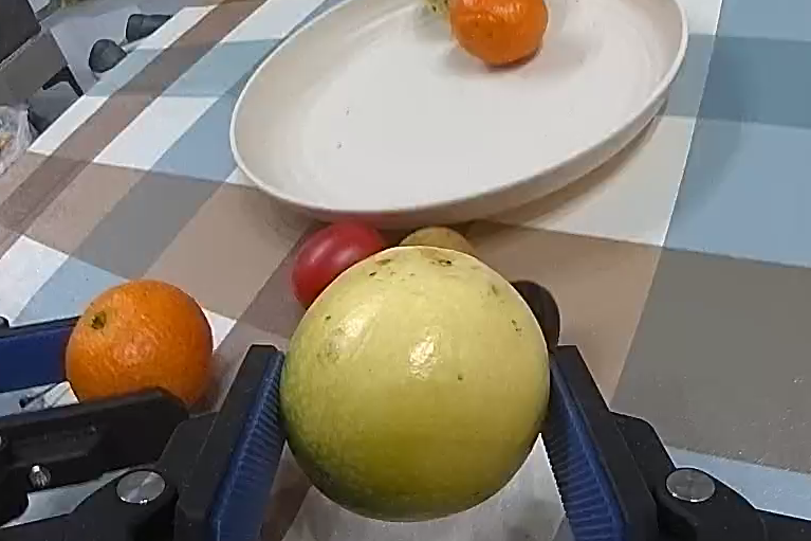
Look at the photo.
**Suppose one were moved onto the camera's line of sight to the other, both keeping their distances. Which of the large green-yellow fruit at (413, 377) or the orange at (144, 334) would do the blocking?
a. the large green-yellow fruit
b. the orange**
a

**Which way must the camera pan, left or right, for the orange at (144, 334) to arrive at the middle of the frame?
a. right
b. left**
b

